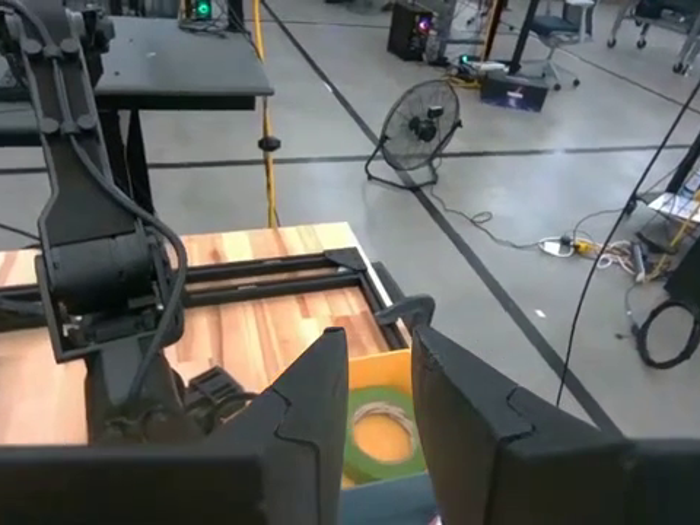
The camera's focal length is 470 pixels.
Depth estimate for the point at column 397, row 72, please. In m, please.
Answer: 4.68 m.
Depth estimate for the point at column 699, row 209, please. In m, please.
Answer: 2.56 m.
Depth estimate for the point at column 72, row 171, please. In m, please.
Answer: 0.32 m.
Depth estimate for the point at column 696, row 226, please. In m, please.
Answer: 2.49 m.
Depth estimate for the point at column 476, row 463, please. In m, please.
Answer: 0.07 m.
Depth estimate for the point at column 467, row 118, please. In m, please.
Answer: 3.87 m.
